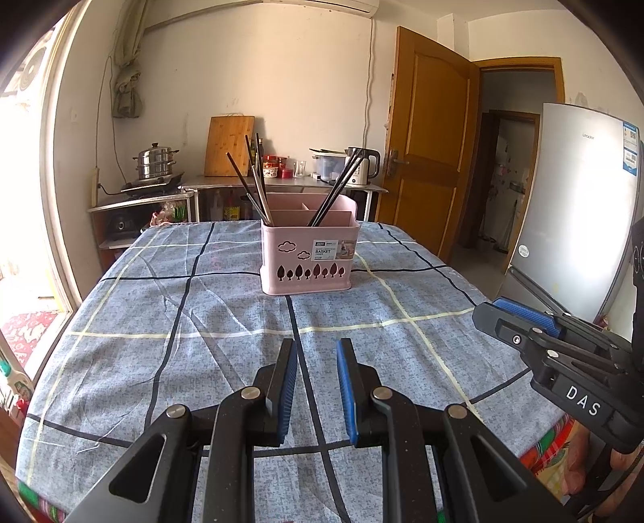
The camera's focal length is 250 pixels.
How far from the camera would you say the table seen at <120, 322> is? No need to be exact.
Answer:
About 272mm
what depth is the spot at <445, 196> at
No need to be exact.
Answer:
About 1635mm
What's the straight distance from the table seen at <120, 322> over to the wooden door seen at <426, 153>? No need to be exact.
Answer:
About 1803mm
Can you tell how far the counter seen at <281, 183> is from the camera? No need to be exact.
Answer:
About 1322mm
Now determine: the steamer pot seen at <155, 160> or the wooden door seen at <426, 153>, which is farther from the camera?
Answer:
The wooden door
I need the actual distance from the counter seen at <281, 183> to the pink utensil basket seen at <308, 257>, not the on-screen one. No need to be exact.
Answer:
About 1103mm
